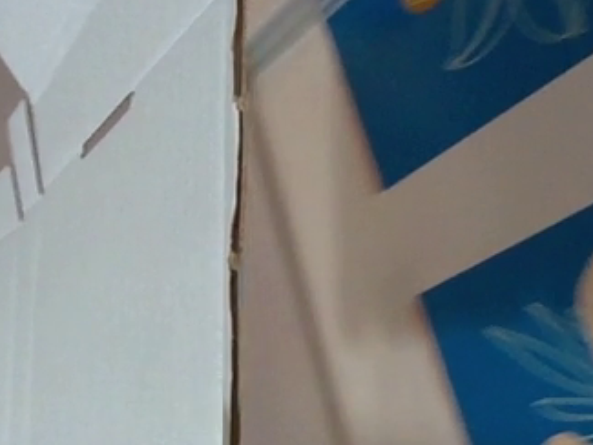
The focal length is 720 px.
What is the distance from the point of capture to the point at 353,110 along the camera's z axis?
2.824 feet

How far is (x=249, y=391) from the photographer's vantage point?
27.75 inches

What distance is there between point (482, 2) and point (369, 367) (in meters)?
0.394

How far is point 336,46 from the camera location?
2.951 feet

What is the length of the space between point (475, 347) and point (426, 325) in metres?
0.059

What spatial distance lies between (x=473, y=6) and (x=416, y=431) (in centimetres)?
43.8

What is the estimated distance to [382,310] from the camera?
0.781 meters

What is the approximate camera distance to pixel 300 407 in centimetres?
74.7

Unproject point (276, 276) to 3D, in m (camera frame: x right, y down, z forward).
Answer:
(-0.024, 0.062, 0.825)

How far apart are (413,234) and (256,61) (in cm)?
35.8

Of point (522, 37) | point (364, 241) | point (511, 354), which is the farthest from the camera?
point (364, 241)

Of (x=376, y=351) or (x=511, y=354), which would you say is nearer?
(x=511, y=354)

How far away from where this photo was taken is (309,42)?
93.4 centimetres

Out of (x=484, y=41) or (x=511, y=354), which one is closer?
(x=511, y=354)

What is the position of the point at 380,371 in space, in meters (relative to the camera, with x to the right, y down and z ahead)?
(0.088, 0.158, 0.765)

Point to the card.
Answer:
[97, 298]

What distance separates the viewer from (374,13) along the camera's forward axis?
86.7 centimetres

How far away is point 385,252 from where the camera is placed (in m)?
0.791
